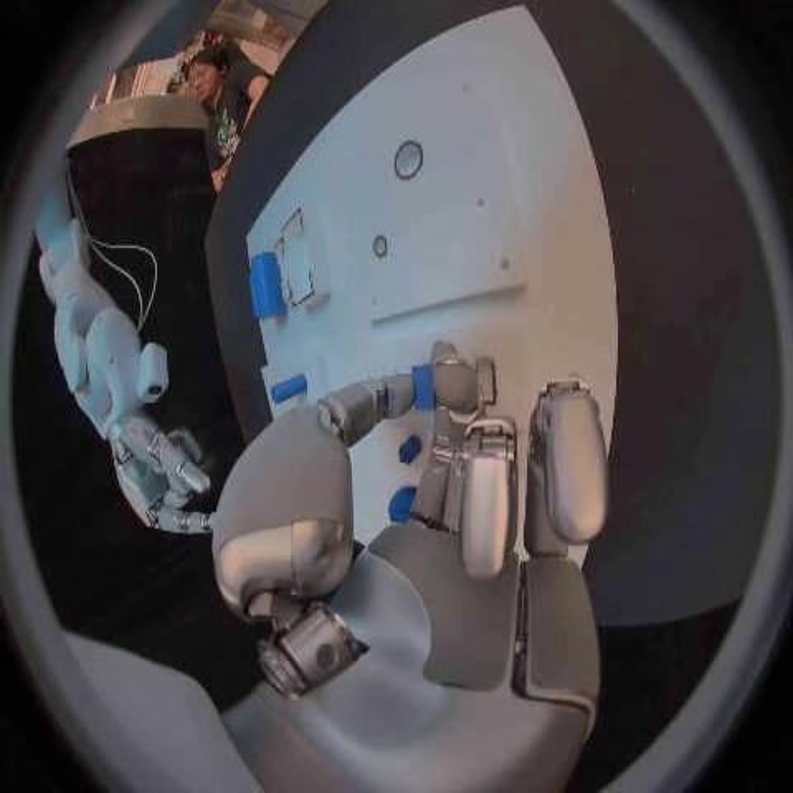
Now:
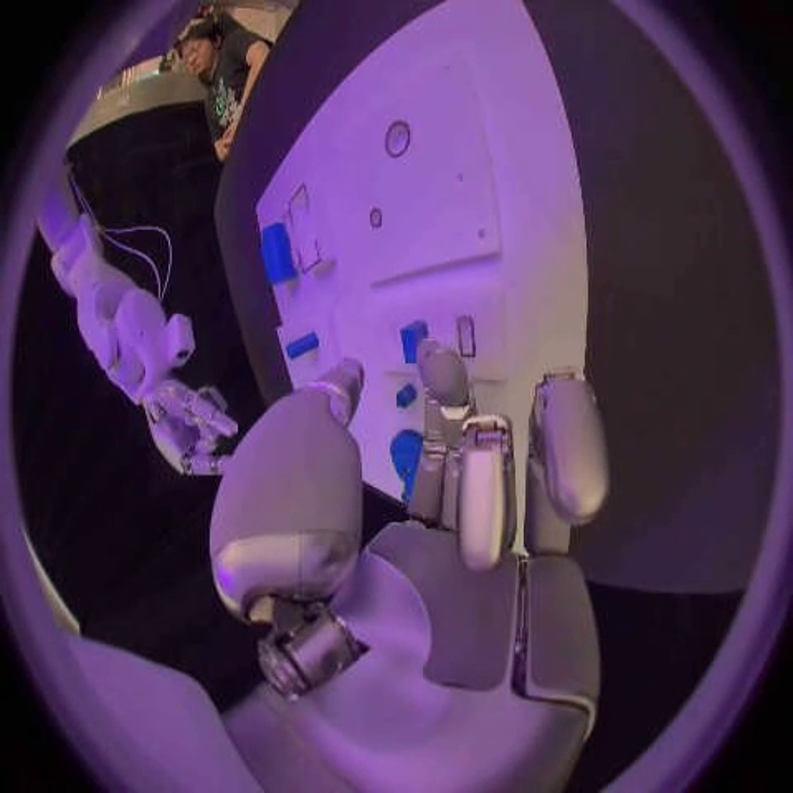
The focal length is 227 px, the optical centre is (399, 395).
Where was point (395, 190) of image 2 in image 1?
[405, 216]
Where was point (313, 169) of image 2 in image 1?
[310, 194]
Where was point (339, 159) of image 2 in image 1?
[341, 182]
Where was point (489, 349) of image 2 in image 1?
[512, 397]
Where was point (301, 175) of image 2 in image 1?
[298, 200]
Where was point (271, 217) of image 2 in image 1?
[262, 245]
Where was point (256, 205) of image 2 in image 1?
[248, 233]
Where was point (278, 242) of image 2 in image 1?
[267, 272]
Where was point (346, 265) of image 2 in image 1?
[343, 299]
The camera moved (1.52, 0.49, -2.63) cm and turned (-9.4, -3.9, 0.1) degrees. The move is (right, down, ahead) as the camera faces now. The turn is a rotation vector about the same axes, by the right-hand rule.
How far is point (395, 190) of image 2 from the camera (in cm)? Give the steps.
Match in image 1: (405, 216)
Lens distortion: too large to triangulate
Depth ≈ 14.3 cm
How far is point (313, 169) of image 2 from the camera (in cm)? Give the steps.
Match in image 1: (310, 194)
Lens distortion: too large to triangulate
Depth ≈ 18.3 cm
